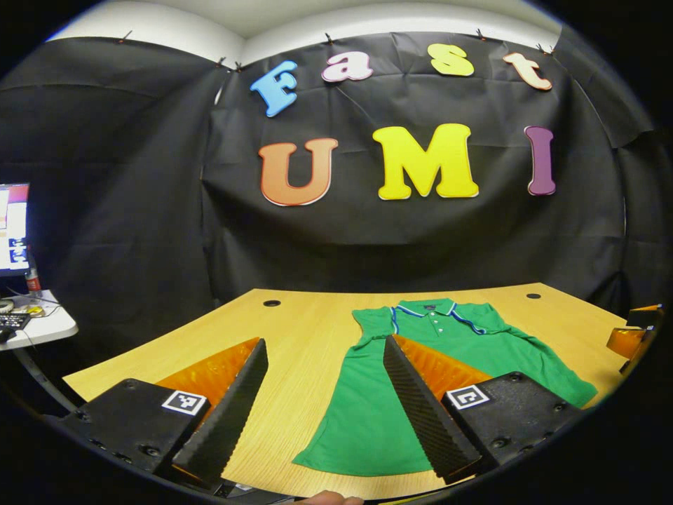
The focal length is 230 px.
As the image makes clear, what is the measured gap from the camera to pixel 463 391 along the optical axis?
0.201 ft

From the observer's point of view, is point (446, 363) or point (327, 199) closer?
point (446, 363)

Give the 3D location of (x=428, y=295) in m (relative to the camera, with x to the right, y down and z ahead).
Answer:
(0.287, 0.152, 0.648)

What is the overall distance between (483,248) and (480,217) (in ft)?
0.39

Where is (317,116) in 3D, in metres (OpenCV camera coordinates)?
(-0.070, -0.584, 0.707)

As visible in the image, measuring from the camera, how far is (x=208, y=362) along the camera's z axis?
0.09m

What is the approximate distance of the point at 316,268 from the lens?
75.8 centimetres

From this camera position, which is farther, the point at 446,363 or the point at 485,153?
the point at 485,153

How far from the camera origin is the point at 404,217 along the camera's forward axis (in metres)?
0.67

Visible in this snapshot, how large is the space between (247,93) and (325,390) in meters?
1.27

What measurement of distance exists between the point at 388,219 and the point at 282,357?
53.2 centimetres

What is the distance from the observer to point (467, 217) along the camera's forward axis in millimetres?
627

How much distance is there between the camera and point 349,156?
2.296ft

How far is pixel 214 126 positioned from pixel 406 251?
39.83 inches

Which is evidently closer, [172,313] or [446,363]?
[446,363]

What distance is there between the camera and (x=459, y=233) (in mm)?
646

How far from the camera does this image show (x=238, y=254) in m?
0.82
